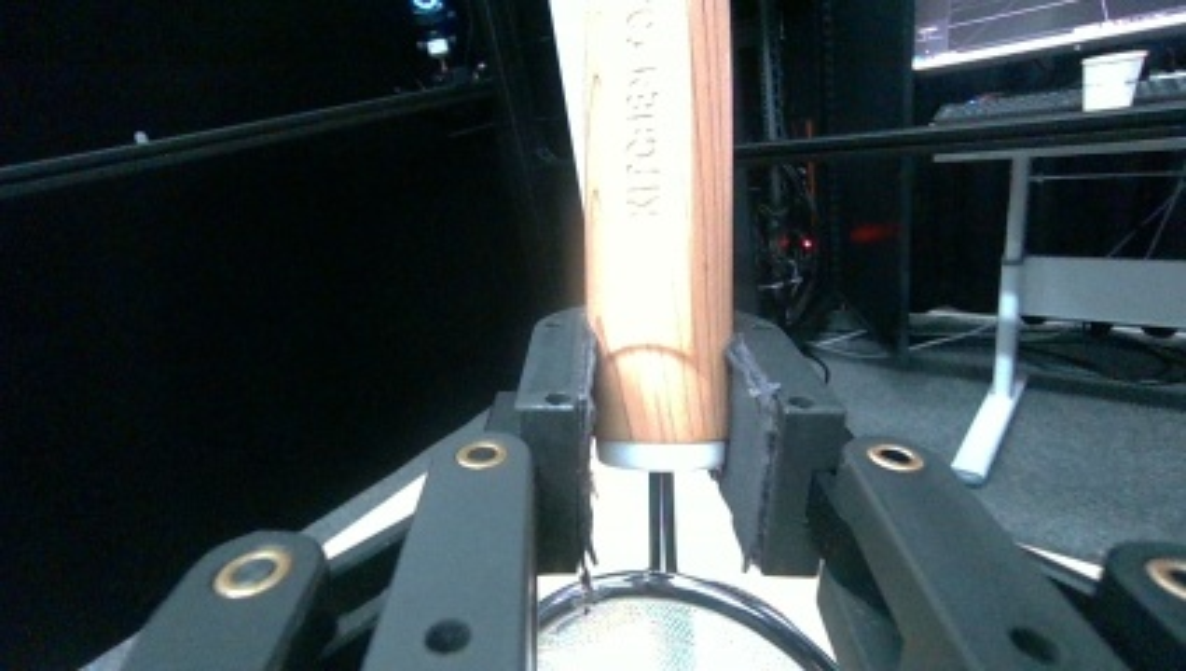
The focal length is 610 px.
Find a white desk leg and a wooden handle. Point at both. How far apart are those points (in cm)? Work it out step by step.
White desk leg: pixel (991, 426), depth ≈ 136.5 cm
Wooden handle: pixel (655, 169), depth ≈ 9.2 cm
Offset in the image plane ≈ 92.3 cm
Depth offset = 136.5 - 9.2 = 127.3 cm
Total distance = √(offset in the image plane² + depth offset²) = √(92.3² + 127.3²) = 157.2 cm
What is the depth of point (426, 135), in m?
1.301
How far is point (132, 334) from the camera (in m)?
0.939
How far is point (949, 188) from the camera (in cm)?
174.8
